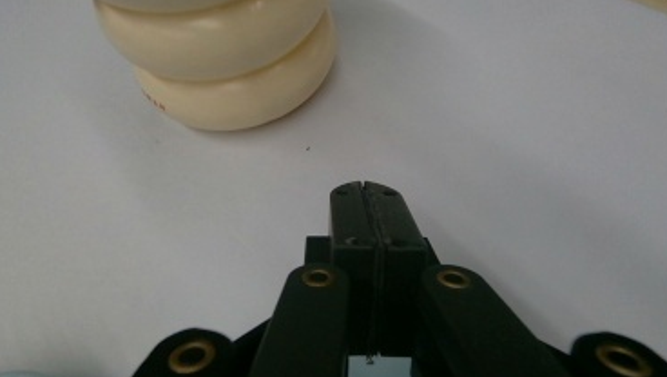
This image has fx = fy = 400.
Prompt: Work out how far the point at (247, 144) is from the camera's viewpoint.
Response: I'd estimate 19.1 cm.

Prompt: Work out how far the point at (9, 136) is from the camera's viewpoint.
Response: I'd estimate 20.6 cm.

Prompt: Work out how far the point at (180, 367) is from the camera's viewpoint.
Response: I'd estimate 5.4 cm.

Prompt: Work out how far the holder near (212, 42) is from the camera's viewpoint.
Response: I'd estimate 14.4 cm.

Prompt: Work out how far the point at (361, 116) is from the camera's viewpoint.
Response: I'd estimate 19.4 cm.

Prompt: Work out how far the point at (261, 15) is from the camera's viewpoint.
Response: I'd estimate 14.3 cm.

